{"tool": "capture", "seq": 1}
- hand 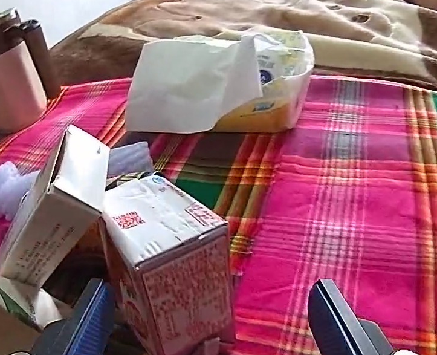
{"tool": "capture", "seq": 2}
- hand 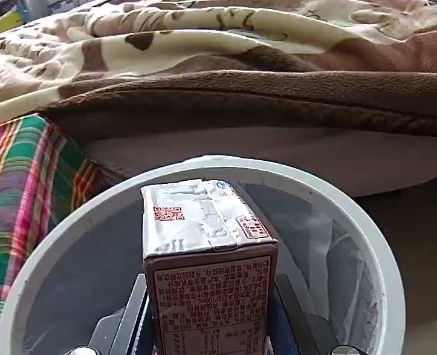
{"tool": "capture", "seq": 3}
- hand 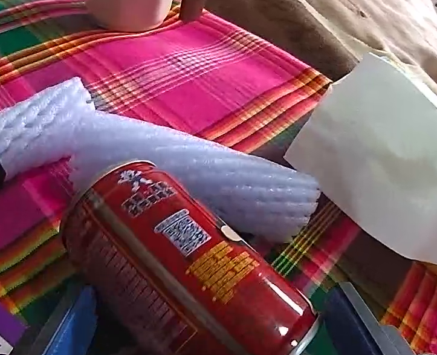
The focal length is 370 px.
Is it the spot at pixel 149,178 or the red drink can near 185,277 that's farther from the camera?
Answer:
Seen from the camera, of the spot at pixel 149,178 and the red drink can near 185,277 the further one is the spot at pixel 149,178.
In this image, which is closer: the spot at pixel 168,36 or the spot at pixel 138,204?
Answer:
From the camera's viewpoint, the closer of the spot at pixel 168,36 and the spot at pixel 138,204 is the spot at pixel 138,204.
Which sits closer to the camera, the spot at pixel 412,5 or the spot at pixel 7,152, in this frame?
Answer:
Checking the spot at pixel 412,5 against the spot at pixel 7,152, the one with less depth is the spot at pixel 7,152.
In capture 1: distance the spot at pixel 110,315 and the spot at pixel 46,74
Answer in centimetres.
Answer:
The spot at pixel 46,74 lies at a distance from the spot at pixel 110,315 of about 33.2 cm.
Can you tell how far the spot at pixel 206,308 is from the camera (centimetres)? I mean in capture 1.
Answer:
The range from the camera to the spot at pixel 206,308 is 13.4 cm.
